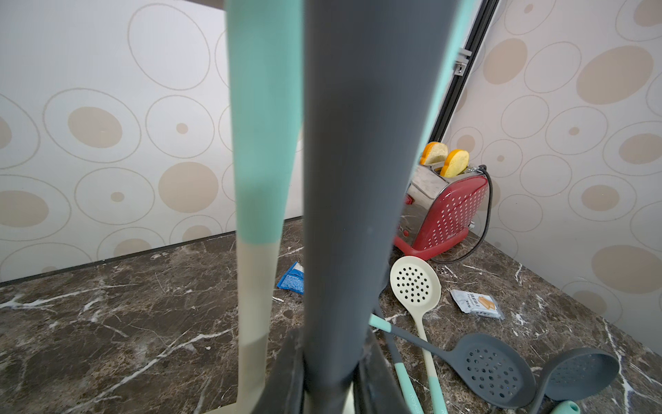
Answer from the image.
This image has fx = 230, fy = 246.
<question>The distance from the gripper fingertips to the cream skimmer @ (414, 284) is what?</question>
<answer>~427 millimeters.</answer>
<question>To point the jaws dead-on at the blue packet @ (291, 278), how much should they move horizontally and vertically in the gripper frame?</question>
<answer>Left: 67 millimeters; down: 216 millimeters.</answer>
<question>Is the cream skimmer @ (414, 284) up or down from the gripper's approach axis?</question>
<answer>Down.</answer>
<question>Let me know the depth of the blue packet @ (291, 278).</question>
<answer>~429 millimeters.</answer>
